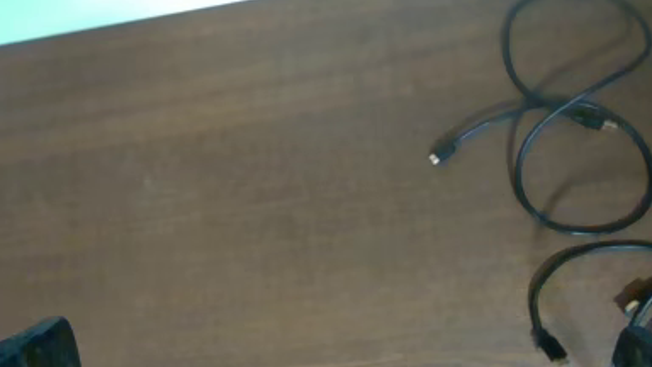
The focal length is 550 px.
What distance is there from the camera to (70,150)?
0.60 m

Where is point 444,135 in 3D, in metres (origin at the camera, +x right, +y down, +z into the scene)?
(0.118, -0.049, 0.545)

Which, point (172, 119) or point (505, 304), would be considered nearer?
point (505, 304)

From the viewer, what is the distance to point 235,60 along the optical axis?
1.972 ft

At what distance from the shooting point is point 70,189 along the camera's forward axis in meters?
0.58

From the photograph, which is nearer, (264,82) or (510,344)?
(510,344)

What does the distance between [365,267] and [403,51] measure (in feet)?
0.75

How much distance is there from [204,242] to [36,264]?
173mm

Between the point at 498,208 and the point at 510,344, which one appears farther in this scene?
the point at 498,208

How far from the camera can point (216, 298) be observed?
1.740 ft

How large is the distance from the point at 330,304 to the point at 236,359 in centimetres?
9.7

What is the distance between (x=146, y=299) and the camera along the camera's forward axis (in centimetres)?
53.9

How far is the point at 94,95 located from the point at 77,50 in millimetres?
66

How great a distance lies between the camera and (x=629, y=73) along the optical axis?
21.13 inches

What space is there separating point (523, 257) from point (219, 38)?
39.3cm

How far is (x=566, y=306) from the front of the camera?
1.592 feet

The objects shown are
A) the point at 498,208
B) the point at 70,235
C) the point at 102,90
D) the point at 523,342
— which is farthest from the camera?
the point at 102,90

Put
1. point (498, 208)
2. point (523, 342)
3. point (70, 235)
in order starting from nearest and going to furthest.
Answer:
point (523, 342) < point (498, 208) < point (70, 235)

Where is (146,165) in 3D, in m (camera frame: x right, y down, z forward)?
(-0.185, -0.019, 0.579)

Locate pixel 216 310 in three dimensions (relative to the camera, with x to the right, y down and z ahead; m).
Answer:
(-0.102, 0.118, 0.527)

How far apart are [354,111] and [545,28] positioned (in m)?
0.22

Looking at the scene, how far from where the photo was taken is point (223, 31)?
613 mm

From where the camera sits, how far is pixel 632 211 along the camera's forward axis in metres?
0.50
